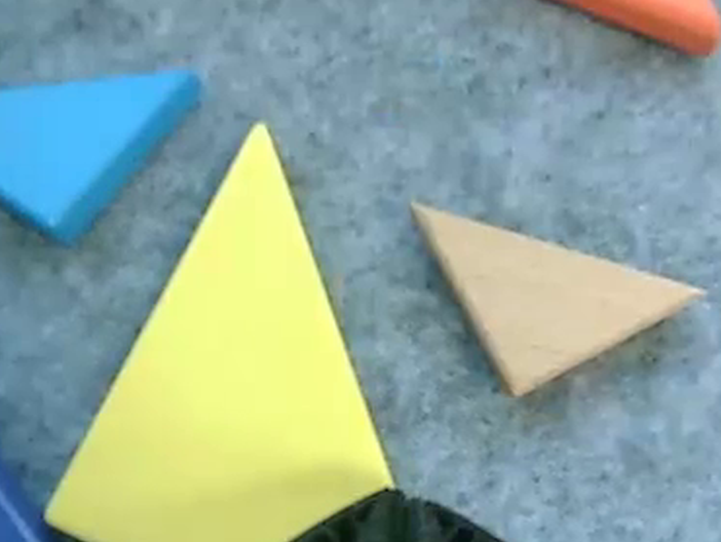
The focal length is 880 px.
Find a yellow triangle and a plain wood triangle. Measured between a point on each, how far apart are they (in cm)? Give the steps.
Yellow triangle: at (232, 412), depth ≈ 13.0 cm
Plain wood triangle: at (544, 297), depth ≈ 13.3 cm
Difference across the image ≈ 5.0 cm
Depth difference = 13.3 - 13.0 = 0.3 cm
Distance = sqrt(difference across the image^2 + depth difference^2) = sqrt(5.0^2 + 0.3^2) = 5.0 cm
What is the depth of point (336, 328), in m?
0.13
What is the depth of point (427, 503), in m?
0.12
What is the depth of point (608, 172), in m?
0.15
